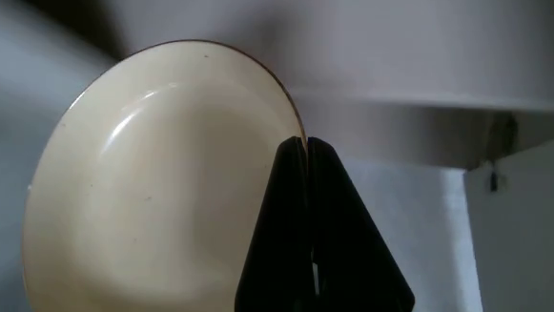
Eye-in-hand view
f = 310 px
Can you tell me which is farther away, the spot at 147,146 or the spot at 303,46?
=> The spot at 303,46
Quick sanity check: the spot at 177,22 more than 12 centimetres out from the camera? (Y/N)
=> Y
Tell me how far it is between the spot at 80,250 and the spot at 177,22. Use cm. No need to be exact.
=> Approximately 23 centimetres
Report the point-to-point distance between the spot at 339,49 and the spot at 38,284. Use cm. No need to be exact.
=> Approximately 24 centimetres
Distance of the spot at 339,49 from the lens? Use cm. No need to be exact.
=> Approximately 26 centimetres
